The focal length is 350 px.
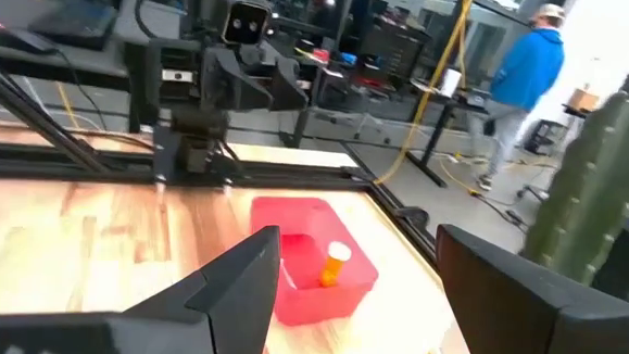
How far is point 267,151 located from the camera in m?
0.808

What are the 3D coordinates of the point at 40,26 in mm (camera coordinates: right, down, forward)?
(-631, -347, 839)

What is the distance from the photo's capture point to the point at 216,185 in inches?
24.45

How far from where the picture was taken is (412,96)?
2630mm

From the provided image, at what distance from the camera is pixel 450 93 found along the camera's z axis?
2.836m

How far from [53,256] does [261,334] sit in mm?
434

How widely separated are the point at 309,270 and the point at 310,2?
323.6 centimetres

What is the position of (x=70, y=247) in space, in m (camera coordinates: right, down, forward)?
(-0.290, 0.084, 0.429)

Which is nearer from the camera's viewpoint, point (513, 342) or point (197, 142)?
point (513, 342)

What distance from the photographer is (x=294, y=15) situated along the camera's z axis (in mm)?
3255

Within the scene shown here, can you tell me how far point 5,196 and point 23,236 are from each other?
0.090 metres

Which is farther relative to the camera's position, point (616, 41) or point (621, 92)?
point (616, 41)

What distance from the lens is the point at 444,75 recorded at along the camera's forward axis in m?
2.817

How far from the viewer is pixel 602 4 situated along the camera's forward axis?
3774mm

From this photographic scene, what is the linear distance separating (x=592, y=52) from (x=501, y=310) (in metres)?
5.184

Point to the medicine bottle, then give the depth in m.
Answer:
(334, 264), 0.459 m

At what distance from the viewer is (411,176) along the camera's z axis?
325.8 centimetres

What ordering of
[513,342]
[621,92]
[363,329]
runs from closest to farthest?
[513,342] < [621,92] < [363,329]
